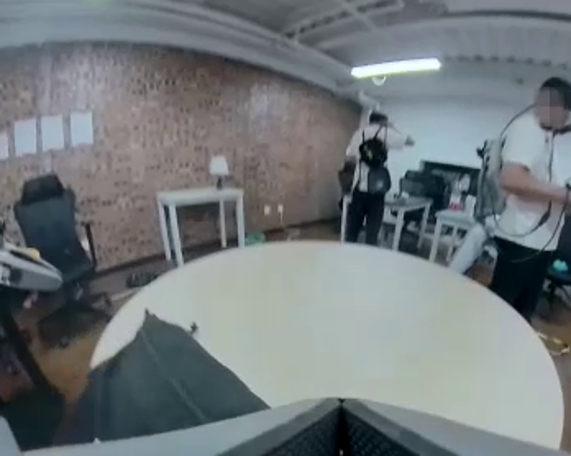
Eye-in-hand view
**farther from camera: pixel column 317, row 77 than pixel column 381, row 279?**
yep

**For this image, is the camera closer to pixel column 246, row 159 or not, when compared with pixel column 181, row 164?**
nope

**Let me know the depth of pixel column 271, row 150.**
3.62 m

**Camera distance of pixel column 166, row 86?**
2.58 m

